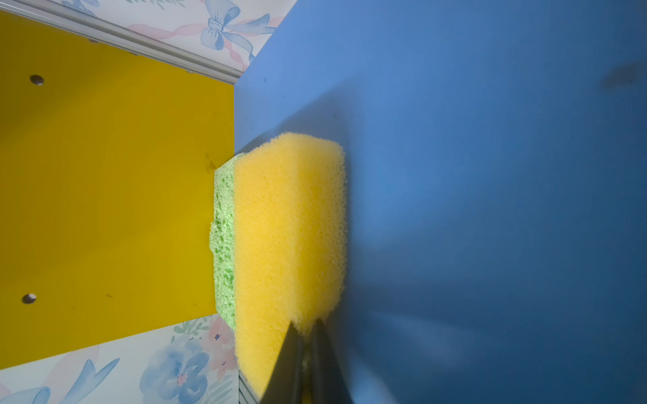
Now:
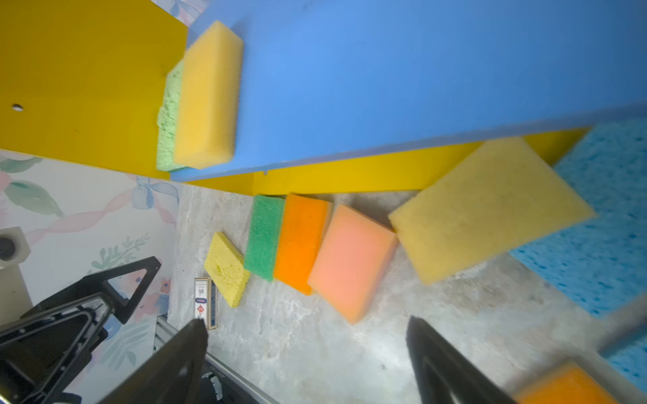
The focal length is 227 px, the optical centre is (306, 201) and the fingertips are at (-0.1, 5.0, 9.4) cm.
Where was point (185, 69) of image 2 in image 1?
[236, 188]
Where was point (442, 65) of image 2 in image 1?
out of view
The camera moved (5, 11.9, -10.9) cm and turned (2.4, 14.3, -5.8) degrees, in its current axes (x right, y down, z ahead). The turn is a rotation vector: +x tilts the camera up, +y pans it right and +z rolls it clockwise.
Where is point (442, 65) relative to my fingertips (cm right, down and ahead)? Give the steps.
Match in image 1: out of view, so can't triangulate
Estimated depth: about 10.2 cm
Right of the camera: about 6.1 cm
Down from the camera: about -5.8 cm
Offset = (right, down, depth) - fingertips = (6.1, -5.8, 10.2) - (-0.1, 5.0, 9.4) = (6.2, -10.8, 0.8) cm
Between the fingers? no
